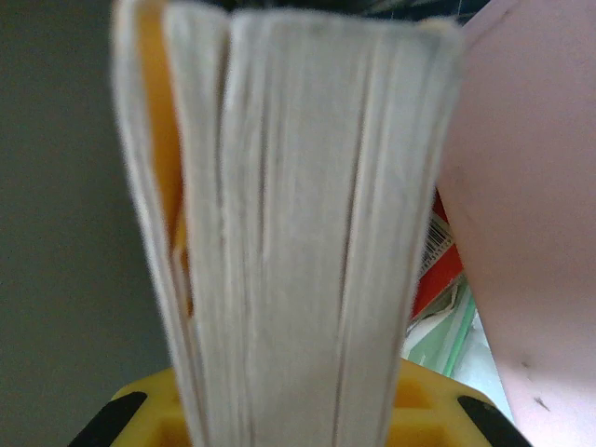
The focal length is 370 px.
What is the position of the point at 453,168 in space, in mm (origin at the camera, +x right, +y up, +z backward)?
(65, 23, -150)

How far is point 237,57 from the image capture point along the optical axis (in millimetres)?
49

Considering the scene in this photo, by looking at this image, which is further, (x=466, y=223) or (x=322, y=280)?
(x=466, y=223)

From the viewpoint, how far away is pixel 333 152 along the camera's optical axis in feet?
0.17

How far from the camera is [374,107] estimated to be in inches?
1.99

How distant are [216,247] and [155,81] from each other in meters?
0.03

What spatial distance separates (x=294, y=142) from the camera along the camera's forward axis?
0.168ft

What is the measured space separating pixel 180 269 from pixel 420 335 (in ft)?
0.57

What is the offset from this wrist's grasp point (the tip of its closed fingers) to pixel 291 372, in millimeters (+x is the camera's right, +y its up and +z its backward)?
(-2, 10, 36)

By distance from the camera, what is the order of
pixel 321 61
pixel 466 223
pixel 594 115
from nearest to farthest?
1. pixel 321 61
2. pixel 594 115
3. pixel 466 223

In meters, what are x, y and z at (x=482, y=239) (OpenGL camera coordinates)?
(0.073, -0.006, -0.143)

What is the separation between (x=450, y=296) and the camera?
0.619 ft

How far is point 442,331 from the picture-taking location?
19.5cm

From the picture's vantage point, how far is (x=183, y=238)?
0.182ft

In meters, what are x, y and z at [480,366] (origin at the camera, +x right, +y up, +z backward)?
(0.108, -0.084, -0.213)

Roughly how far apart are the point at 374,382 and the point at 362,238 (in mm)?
24

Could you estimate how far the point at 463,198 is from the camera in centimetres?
14.8

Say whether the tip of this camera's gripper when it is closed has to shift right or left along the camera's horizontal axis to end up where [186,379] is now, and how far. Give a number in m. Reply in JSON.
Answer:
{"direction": "left", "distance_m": 0.019}

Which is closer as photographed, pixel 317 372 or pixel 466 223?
pixel 317 372

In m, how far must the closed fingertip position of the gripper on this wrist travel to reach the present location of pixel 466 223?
0.09

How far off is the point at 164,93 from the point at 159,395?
0.05 metres

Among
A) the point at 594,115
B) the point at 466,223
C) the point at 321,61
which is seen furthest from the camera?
the point at 466,223

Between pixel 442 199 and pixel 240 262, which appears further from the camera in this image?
pixel 442 199

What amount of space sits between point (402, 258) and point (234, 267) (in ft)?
0.09

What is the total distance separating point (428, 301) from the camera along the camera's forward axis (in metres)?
0.19

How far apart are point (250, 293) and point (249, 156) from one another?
0.02 m

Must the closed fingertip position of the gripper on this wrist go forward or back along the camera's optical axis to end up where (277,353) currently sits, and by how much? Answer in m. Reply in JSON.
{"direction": "back", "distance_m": 0.037}
